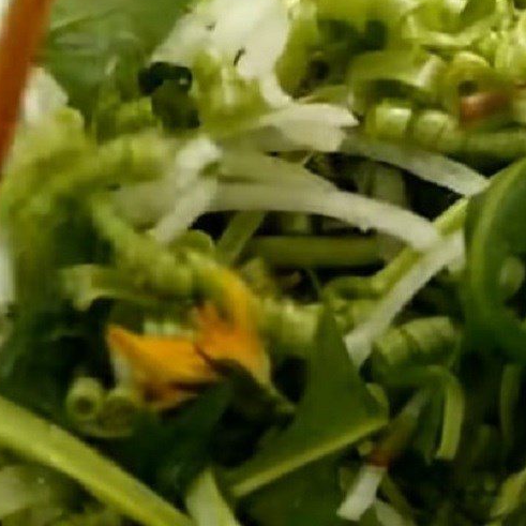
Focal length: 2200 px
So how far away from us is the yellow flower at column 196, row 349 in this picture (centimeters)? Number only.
30.2
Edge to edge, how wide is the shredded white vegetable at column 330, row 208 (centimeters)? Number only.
0.4
